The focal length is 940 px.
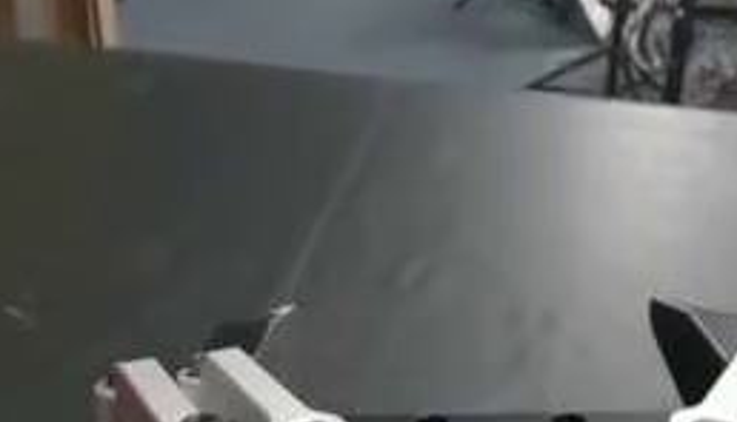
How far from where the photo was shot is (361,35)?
3.092 meters

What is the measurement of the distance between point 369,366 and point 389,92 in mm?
278

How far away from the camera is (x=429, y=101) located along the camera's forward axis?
614mm

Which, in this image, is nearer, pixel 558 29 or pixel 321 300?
pixel 321 300

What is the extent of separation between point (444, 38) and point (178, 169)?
2632 mm

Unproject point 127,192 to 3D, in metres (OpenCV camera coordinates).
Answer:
(-0.126, -0.011, 0.508)

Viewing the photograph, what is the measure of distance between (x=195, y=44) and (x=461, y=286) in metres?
2.694

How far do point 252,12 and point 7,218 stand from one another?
288.0 cm

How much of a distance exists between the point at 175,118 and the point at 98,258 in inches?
6.06

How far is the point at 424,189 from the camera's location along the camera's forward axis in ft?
1.692

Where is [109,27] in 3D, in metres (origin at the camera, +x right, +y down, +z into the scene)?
(-0.317, -0.228, 1.164)

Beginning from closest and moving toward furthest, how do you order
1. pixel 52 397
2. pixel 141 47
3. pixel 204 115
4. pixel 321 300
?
pixel 52 397 < pixel 321 300 < pixel 204 115 < pixel 141 47

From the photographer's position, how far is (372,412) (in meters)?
0.367

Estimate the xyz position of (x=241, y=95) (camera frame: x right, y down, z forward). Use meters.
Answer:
(-0.082, -0.076, 0.618)

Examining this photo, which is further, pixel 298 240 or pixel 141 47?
pixel 141 47

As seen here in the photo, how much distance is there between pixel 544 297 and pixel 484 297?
2.7cm

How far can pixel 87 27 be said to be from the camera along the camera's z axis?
1231 mm

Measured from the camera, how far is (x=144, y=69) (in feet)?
2.145

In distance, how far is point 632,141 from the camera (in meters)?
0.569

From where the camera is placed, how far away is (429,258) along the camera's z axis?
457mm

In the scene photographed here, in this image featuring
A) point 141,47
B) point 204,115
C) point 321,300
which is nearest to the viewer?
point 321,300

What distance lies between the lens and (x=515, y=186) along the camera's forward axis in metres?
0.520
